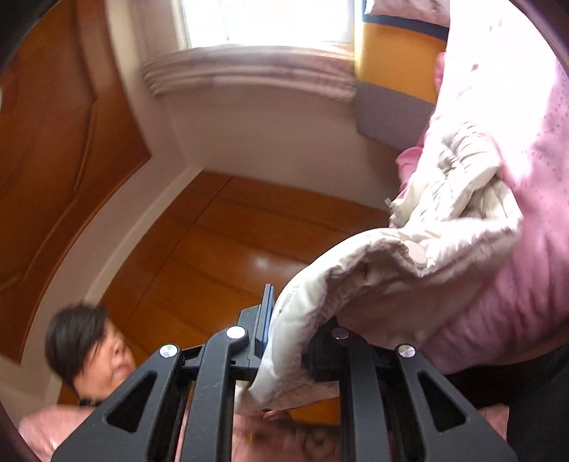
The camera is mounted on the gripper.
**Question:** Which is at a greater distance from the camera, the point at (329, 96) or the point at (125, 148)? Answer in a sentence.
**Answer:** That would be the point at (125, 148).

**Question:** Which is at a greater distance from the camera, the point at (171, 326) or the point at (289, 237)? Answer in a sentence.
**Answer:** That would be the point at (289, 237).

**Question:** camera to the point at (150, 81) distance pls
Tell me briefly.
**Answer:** Depth: 1.37 m.

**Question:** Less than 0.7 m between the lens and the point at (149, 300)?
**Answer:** no

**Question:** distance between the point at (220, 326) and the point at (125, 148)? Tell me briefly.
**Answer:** 1.73 m

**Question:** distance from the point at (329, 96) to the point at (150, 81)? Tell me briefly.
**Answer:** About 1.62 m, straight-line.

